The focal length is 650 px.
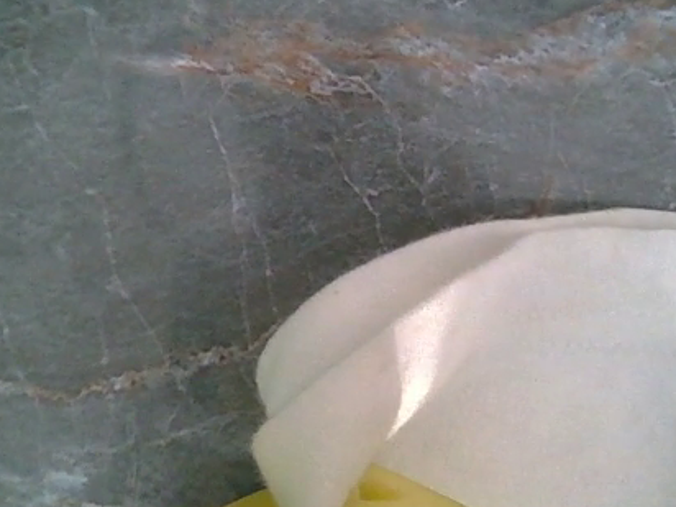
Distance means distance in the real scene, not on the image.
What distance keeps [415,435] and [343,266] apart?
30 millimetres

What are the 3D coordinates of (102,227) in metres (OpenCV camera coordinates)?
(-0.039, -0.004, 0.105)

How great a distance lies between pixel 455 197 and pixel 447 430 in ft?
0.12

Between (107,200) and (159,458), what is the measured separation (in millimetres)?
46

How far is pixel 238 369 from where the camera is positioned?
0.11 m

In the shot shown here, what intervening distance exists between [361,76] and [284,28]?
0.046ft

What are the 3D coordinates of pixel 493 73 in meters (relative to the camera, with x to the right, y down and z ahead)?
(0.024, -0.028, 0.102)

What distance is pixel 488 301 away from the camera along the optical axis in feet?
0.34

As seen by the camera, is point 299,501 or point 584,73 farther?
point 584,73

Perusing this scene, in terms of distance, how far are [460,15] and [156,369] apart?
0.08 metres

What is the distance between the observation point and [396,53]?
101 millimetres

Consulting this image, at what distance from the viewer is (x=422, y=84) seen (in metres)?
0.10

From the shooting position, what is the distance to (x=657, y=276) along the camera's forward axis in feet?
0.34

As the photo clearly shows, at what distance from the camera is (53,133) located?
0.333ft

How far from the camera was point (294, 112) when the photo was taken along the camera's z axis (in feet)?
0.33

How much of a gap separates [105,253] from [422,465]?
6.3 centimetres

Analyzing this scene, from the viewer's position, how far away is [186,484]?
114mm

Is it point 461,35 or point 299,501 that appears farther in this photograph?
point 461,35

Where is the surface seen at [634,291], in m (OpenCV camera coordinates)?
(0.047, 0.006, 0.103)

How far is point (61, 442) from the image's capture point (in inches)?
4.40
